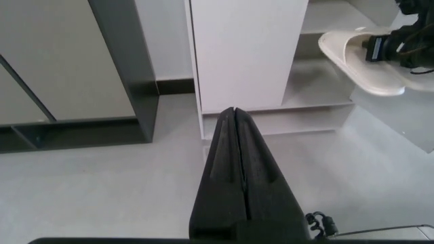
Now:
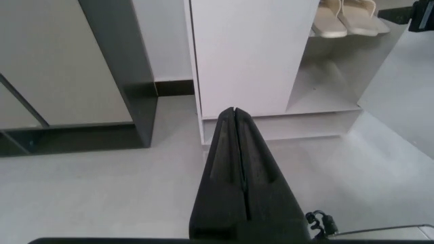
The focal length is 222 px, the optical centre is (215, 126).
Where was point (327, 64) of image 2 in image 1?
[320, 61]
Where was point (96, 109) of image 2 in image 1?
[101, 104]
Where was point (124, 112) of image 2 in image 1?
[128, 107]
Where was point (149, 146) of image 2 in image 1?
[151, 141]
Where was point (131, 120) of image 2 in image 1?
[134, 114]
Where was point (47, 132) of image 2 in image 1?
[53, 128]
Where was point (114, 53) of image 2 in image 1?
[119, 50]
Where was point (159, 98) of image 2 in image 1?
[160, 97]
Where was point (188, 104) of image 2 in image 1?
[188, 102]
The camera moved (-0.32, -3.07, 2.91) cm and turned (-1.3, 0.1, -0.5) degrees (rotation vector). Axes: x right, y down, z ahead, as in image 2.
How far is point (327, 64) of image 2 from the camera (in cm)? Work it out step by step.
Match in image 1: (320, 61)
Lens distortion: small
With the camera's turn undone = (320, 61) rotated by (1.3, -0.1, 0.5) degrees = (321, 56)
Shift in y = 56 − 64 = -8 px, too small to triangulate
Depth ≈ 70.8 cm
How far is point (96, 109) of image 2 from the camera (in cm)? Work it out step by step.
Match in image 1: (101, 104)
Lens distortion: small
With the camera's turn undone = (101, 104) rotated by (1.3, -0.1, 0.5) degrees = (100, 98)
Shift in y = 98 − 109 = -11 px
Pixels from centre = 98 − 126 = -28 px
Depth = (focal length × move down − pixels from centre × move ahead) ÷ shift = (222 × (-3.07) − (-28) × 2.91) ÷ (-11) = (-681.54 − (-81.48)) ÷ (-11) = -600.06 ÷ (-11) = 54.6 cm
